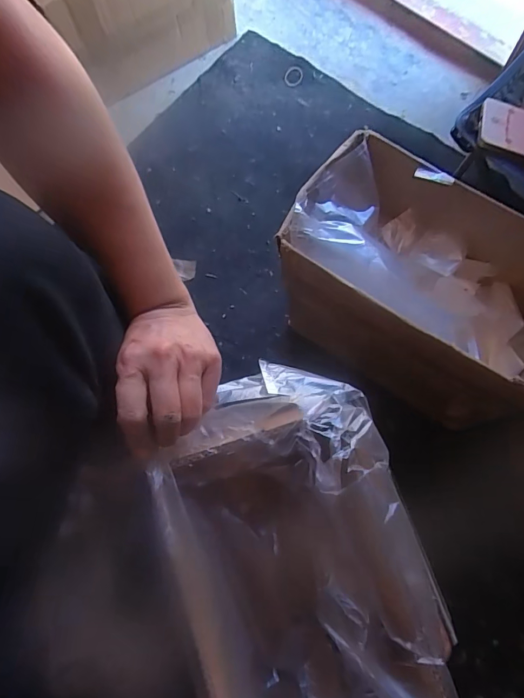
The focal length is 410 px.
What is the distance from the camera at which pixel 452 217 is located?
50.0 centimetres

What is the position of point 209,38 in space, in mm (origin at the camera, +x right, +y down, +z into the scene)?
(-95, -574, 825)

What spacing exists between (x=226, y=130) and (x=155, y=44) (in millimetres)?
177

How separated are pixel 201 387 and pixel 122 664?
28.6 cm

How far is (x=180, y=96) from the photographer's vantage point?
2.813 ft

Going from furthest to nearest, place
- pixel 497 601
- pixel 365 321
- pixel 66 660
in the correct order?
pixel 497 601 → pixel 365 321 → pixel 66 660

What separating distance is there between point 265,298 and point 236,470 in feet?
1.49

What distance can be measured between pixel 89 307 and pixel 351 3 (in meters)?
0.94

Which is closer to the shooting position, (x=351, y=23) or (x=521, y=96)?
(x=521, y=96)

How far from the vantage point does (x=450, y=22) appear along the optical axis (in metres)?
0.79

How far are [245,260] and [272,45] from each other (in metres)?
0.47

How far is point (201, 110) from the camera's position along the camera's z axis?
2.735 ft

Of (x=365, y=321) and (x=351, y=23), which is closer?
(x=365, y=321)

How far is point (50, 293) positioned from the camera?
0.23 meters

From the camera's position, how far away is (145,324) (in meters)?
0.31

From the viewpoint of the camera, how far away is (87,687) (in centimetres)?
33.8

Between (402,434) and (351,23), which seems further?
(351,23)

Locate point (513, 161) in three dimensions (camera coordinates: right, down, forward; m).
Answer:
(0.321, -0.236, 0.528)

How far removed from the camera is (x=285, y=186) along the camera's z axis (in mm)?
778

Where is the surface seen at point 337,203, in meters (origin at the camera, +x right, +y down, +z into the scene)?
(0.092, -0.172, 0.504)

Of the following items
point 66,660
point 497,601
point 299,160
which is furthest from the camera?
point 299,160

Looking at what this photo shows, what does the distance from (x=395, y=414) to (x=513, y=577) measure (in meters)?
0.29

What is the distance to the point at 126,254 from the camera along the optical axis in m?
0.33
